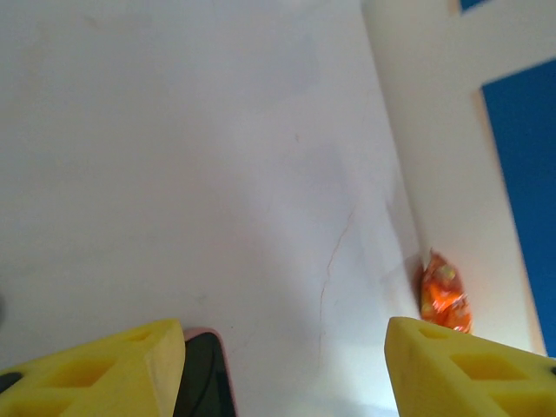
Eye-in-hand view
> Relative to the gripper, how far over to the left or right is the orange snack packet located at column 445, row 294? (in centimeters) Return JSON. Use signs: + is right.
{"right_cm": 21.9}
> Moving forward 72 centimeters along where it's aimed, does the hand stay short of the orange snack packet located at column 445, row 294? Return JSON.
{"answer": false}
